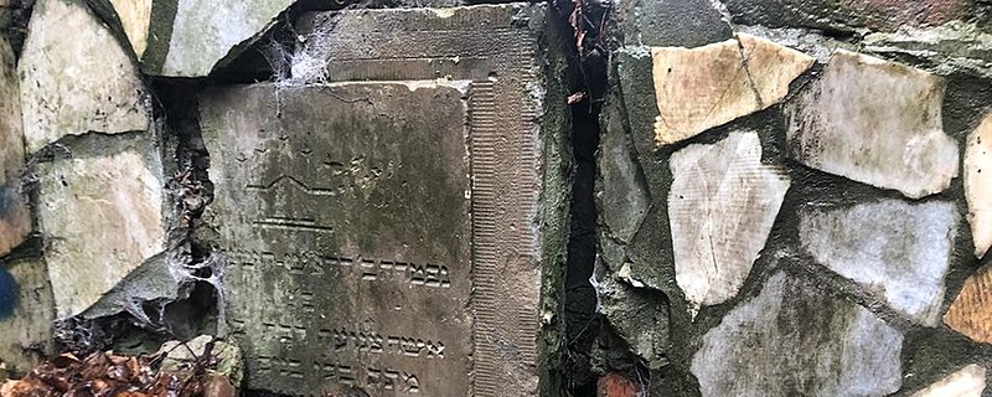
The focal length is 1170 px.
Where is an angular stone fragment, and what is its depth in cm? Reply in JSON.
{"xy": [721, 215], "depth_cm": 175.6}
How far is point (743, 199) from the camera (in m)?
1.735
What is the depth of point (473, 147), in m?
1.852
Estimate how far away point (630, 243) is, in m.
1.835
